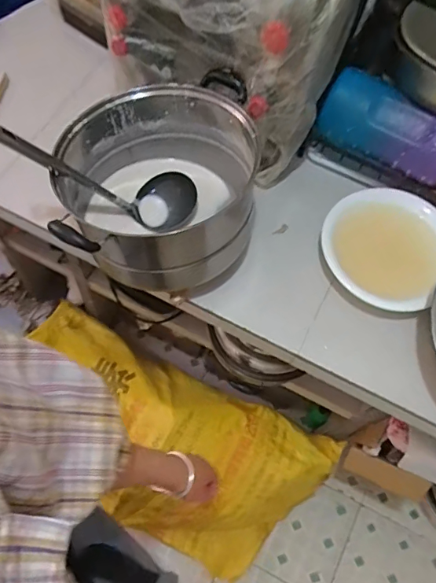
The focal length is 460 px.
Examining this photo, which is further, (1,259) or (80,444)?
(1,259)

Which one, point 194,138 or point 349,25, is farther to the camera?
point 194,138

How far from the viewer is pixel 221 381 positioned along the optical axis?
4.739 ft

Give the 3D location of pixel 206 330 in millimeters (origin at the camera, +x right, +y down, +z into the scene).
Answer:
(-31, 101, 1102)

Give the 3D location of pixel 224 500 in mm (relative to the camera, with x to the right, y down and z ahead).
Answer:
(15, 524, 1088)

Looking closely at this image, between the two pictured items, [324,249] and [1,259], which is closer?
[324,249]

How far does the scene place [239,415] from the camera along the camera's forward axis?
1.165 meters

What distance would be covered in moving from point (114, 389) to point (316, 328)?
58.9 cm

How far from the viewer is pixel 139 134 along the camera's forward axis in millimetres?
783

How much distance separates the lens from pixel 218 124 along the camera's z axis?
0.764 metres

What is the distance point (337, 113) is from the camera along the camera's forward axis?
847mm

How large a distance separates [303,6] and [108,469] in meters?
0.571

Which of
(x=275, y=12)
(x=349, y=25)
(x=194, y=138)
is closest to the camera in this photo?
(x=275, y=12)

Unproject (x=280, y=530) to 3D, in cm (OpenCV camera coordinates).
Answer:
(18.1, 70.3, 127.5)

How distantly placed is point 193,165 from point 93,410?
538mm

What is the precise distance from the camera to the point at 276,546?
125.0 centimetres

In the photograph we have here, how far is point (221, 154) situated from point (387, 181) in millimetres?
296

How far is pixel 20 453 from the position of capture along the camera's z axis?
0.837 ft

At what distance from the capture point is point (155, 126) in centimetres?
77.7

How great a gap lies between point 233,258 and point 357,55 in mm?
485

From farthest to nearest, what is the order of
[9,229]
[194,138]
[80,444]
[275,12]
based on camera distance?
[9,229] → [194,138] → [275,12] → [80,444]

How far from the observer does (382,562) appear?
1247mm

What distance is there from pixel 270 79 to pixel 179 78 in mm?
161
